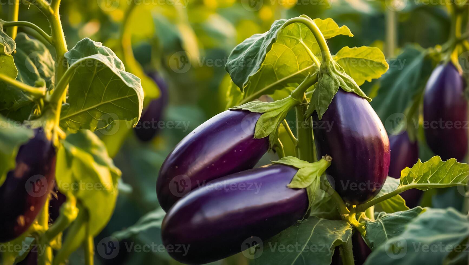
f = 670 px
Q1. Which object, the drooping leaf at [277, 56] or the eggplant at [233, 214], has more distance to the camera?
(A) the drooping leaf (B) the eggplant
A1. A

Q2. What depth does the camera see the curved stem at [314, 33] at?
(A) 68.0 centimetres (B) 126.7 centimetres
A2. A

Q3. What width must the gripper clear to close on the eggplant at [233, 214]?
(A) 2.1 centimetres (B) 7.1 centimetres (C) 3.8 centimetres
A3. B

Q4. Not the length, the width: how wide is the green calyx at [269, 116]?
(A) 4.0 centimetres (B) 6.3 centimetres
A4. A

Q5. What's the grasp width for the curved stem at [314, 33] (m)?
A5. 0.009 metres

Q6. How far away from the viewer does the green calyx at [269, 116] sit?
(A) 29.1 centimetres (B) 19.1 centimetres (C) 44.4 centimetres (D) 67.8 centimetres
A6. D

